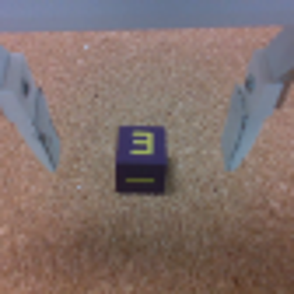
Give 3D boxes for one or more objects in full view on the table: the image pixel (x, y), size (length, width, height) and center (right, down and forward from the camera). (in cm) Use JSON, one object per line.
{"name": "purple cube", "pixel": [141, 162], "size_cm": [3.5, 3.4, 3.5], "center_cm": [-0.4, 1.1, 26.5]}

